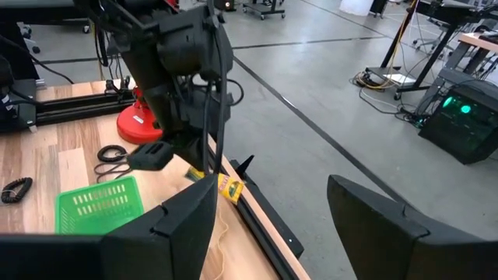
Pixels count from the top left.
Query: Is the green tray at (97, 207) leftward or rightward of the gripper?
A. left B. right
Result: A. left
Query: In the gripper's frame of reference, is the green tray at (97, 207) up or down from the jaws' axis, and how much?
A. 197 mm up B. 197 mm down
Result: B. 197 mm down
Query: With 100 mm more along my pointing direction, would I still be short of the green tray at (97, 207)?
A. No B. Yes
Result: B. Yes
